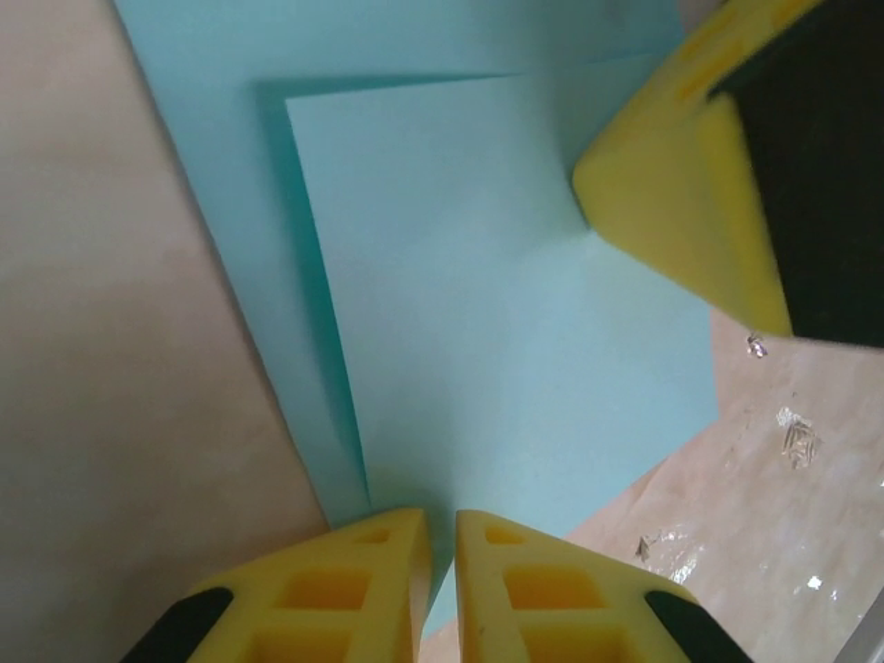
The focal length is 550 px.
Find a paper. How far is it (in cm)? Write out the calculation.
Location: (529, 369)
Opposite edges: (471, 80), (565, 532)
Apparent size = √((565 − 471)² + (532 − 80)²) = 462 px
Actual size ≈ 8.8 cm
Depth = focal length × actual size / apparent size = 550 × 8.8 / 462 = 10.5 cm
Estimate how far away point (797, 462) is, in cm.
15.8
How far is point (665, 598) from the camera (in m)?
0.062
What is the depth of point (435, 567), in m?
0.095
